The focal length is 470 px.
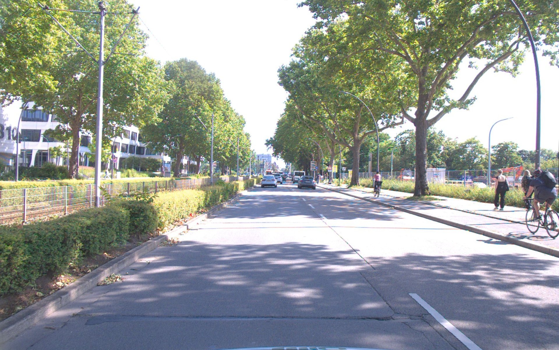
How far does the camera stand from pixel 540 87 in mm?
15719

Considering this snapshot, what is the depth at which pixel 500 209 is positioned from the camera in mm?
20622

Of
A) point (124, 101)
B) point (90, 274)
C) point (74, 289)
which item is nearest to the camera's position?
point (74, 289)

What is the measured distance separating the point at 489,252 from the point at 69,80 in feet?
155

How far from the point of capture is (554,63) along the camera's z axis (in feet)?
98.2

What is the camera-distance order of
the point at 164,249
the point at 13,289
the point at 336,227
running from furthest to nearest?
1. the point at 336,227
2. the point at 164,249
3. the point at 13,289

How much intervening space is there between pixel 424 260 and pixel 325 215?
30.1ft

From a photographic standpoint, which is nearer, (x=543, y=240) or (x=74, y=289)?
(x=74, y=289)

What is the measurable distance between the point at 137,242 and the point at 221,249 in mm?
1708

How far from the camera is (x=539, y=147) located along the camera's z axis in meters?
15.7

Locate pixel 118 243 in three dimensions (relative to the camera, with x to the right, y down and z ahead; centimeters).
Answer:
(-292, 121, 831)

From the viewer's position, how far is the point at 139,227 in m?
9.65

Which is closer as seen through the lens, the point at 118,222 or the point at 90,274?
the point at 90,274

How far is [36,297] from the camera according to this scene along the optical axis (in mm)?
5515

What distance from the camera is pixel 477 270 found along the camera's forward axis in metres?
8.02

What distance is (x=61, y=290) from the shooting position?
5.80 meters

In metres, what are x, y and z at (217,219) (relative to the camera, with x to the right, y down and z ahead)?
(-2.37, 1.60, 16.77)

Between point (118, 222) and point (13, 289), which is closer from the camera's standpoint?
point (13, 289)

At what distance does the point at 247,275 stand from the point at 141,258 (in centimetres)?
242

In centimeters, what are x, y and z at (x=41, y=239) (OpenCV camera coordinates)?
(-280, 74, 543)

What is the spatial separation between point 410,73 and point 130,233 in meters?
24.4

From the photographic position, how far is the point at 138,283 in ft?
22.1

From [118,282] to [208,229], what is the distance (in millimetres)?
6756
